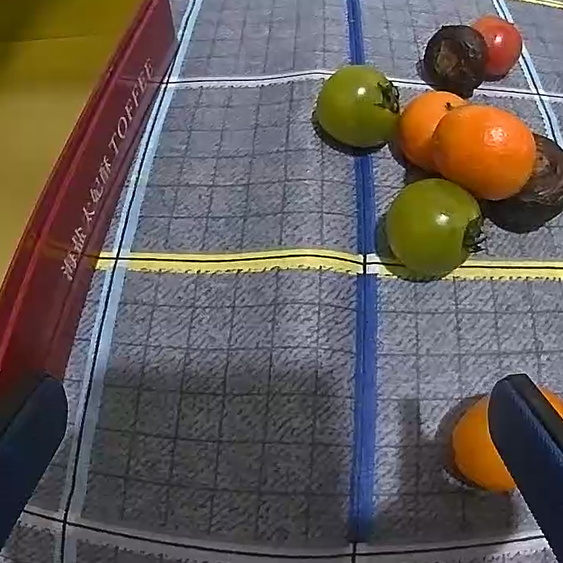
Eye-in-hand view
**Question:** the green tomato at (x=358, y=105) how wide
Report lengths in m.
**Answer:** Approx. 0.035 m

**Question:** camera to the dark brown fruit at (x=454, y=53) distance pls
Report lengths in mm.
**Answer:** Approx. 230 mm

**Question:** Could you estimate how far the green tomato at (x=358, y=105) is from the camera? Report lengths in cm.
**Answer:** Approx. 20.6 cm

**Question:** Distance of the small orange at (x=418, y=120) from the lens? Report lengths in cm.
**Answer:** Approx. 20.5 cm

